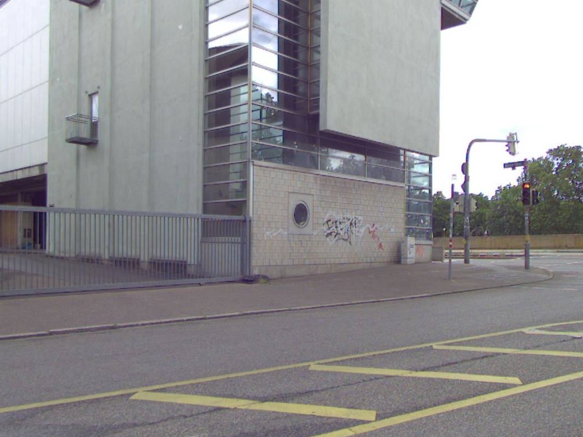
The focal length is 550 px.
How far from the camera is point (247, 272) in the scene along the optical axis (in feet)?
59.1

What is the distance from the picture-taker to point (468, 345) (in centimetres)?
722

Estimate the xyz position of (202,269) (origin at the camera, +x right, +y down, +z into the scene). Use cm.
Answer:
(-270, 147, 1640)

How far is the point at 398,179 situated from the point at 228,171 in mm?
11308

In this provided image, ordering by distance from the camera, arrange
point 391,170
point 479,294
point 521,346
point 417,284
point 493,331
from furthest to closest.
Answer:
1. point 391,170
2. point 417,284
3. point 479,294
4. point 493,331
5. point 521,346

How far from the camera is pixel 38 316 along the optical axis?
894cm

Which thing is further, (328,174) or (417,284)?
(328,174)

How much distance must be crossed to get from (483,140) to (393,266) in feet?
46.4

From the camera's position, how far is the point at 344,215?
74.3 feet

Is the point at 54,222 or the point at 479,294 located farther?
the point at 54,222

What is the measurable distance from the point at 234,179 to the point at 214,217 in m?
1.46

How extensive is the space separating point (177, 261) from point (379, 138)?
32.3 feet

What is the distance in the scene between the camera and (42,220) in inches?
908

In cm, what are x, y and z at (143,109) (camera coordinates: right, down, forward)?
(-518, -368, 1897)

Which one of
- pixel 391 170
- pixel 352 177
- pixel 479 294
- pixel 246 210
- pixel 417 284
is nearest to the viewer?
pixel 479 294

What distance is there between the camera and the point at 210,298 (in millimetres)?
11856

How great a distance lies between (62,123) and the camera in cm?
2203

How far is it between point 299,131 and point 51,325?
43.9 feet

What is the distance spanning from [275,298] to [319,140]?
1019cm

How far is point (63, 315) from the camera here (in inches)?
364

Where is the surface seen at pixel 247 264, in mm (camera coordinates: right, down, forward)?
(-1465, 1472, 18099)

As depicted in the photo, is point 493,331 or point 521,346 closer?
point 521,346

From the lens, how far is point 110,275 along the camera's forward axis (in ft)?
52.9
